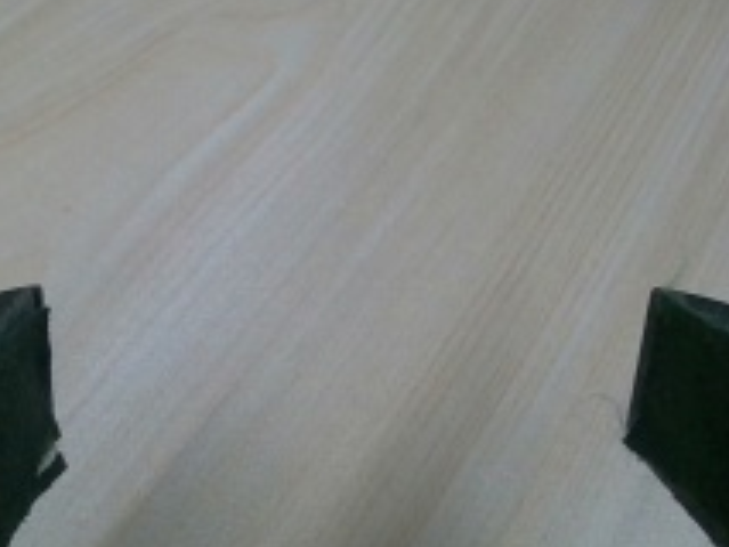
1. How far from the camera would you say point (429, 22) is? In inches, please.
7.7 in
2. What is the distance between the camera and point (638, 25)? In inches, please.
8.2 in
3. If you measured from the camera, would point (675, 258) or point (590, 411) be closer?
point (590, 411)
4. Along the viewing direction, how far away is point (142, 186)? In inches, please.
6.1 in
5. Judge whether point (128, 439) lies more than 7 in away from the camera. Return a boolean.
false
